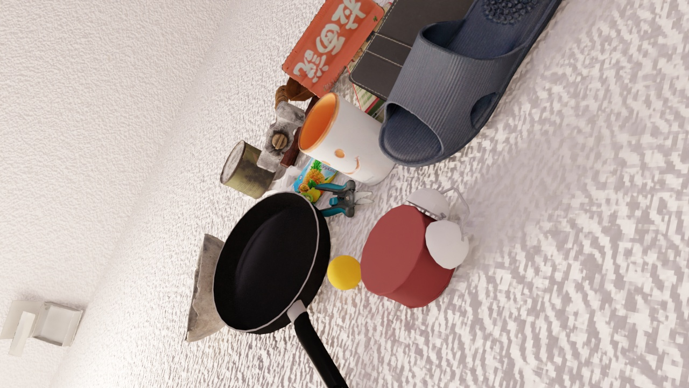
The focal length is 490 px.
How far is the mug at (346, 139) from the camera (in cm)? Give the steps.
Edges: (306, 117), (394, 164)
Physical size ≈ 12.8 cm
Apparent size = √((394 - 306)² + (164 - 117)²) = 100 px
Depth = focal length · physical size / apparent size = 490 · 12.8 / 100 = 62.7 cm
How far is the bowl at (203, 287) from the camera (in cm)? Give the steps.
Edges: (211, 235), (198, 340)
Physical size ≈ 17.8 cm
Apparent size = √((211 - 198)² + (340 - 235)²) = 106 px
Depth = focal length · physical size / apparent size = 490 · 17.8 / 106 = 82.3 cm
